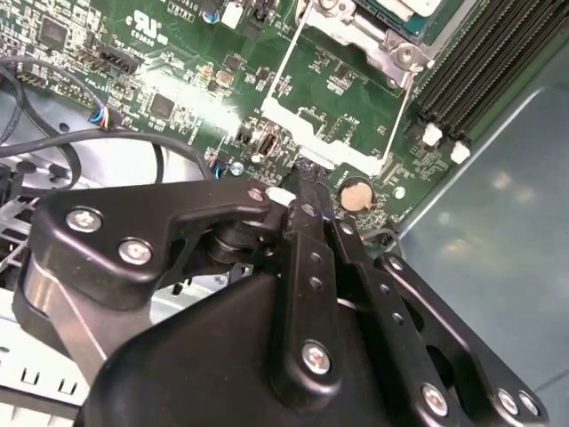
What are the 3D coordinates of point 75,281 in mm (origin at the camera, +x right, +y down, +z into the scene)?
(-39, 13, 66)

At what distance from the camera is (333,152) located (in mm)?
199

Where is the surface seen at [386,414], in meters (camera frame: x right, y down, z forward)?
(0.020, 0.039, 0.067)

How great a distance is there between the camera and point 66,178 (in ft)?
0.761

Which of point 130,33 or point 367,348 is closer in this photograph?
point 367,348

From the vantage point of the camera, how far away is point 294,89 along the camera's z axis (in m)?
0.186

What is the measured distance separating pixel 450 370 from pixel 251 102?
0.152 metres

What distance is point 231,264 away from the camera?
0.110 meters

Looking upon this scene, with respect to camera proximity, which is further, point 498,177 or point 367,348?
point 498,177

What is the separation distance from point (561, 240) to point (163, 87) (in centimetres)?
22.7

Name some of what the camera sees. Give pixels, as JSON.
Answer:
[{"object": "cpu", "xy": [404, 8]}]

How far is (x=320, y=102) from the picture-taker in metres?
0.190

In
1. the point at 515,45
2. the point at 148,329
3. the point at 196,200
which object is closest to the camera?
the point at 148,329

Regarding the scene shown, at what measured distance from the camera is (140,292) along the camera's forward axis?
0.067 metres

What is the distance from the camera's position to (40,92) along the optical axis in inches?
7.78

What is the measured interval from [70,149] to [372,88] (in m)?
0.167

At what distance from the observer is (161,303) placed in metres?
0.155

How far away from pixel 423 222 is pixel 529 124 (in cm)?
7.6
